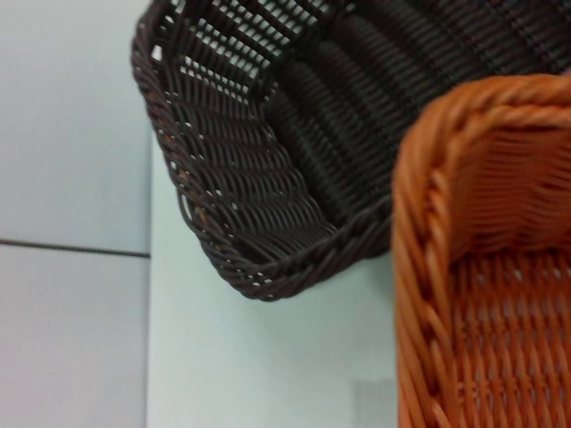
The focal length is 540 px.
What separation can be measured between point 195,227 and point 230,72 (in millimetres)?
142

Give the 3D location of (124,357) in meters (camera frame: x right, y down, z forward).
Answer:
(-0.119, 0.108, 0.419)

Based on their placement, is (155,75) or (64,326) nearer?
(155,75)

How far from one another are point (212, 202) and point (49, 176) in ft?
0.536

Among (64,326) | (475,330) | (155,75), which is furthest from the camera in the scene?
(64,326)

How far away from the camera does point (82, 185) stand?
0.405 metres

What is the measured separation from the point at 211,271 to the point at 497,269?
0.664 feet

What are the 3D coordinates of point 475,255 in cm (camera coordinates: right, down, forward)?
(10.2, 2.0, 28.4)

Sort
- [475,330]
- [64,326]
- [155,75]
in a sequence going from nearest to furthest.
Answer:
[475,330] → [155,75] → [64,326]

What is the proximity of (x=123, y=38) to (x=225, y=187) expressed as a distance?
24.0 centimetres

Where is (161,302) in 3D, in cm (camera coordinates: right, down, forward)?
(-9.3, 6.8, 42.8)

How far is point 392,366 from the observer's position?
318 mm

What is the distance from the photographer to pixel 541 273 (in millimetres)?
280

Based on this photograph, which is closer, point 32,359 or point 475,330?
point 475,330

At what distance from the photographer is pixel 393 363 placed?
0.318m

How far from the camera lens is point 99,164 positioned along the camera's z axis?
16.53 inches

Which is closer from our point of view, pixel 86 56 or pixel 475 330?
pixel 475 330

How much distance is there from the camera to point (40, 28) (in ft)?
1.339

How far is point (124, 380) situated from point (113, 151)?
178mm

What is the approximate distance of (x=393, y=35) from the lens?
334mm

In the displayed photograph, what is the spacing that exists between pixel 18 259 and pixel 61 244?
0.034 m

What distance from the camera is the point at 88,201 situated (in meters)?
0.407

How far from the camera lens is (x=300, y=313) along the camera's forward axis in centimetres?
35.6
